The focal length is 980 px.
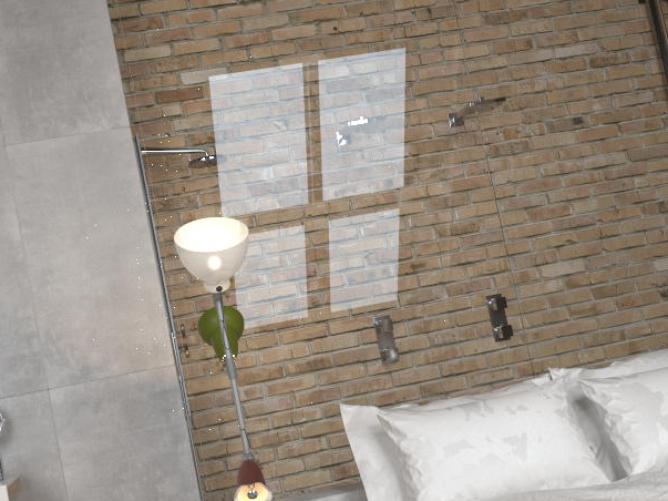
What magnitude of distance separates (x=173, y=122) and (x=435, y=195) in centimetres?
113

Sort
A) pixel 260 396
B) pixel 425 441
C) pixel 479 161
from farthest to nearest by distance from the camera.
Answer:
pixel 479 161 > pixel 260 396 > pixel 425 441

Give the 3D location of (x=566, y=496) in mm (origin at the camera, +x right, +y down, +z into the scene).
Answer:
(746, 790, 3199)

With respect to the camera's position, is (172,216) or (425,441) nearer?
(425,441)

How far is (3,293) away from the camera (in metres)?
4.32

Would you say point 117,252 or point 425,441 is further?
point 117,252

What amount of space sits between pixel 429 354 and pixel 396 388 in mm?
200

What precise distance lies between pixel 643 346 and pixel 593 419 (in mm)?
637

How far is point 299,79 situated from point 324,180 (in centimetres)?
43

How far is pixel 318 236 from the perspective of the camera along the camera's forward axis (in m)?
4.02

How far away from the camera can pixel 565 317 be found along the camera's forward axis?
421cm

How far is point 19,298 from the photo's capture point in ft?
14.2

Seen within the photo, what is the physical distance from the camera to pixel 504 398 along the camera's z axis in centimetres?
358

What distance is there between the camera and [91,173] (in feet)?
14.7

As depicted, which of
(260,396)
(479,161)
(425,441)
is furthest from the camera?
(479,161)

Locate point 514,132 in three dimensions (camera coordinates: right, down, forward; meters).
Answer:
(0.76, -0.50, 4.27)

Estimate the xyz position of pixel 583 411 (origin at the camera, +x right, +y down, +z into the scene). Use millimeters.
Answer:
(947, 616, 3807)

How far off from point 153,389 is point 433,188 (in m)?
1.54

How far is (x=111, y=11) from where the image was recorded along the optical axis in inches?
198

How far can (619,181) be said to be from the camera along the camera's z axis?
4348 mm

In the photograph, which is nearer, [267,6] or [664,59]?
[267,6]

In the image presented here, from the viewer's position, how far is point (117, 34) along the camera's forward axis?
5037 millimetres

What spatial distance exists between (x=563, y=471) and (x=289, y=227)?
1.41 metres
